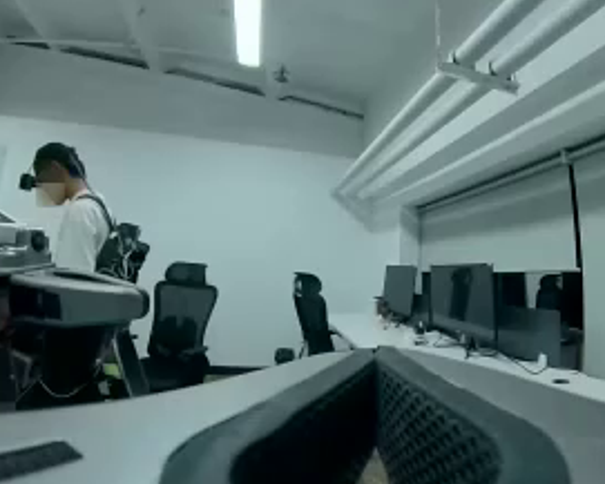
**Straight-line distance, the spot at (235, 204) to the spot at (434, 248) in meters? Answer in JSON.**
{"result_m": 2.09}

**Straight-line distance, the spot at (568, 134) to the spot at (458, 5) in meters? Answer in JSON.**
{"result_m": 1.39}

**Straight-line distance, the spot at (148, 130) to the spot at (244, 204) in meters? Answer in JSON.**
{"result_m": 1.36}

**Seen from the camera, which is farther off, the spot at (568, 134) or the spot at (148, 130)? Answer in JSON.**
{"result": "spot at (148, 130)"}

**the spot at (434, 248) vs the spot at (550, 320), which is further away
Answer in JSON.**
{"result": "spot at (434, 248)"}

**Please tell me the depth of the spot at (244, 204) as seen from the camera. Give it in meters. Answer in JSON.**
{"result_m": 3.65}

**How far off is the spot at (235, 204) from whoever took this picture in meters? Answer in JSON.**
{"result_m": 3.63}

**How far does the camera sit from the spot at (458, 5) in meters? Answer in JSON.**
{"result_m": 1.84}

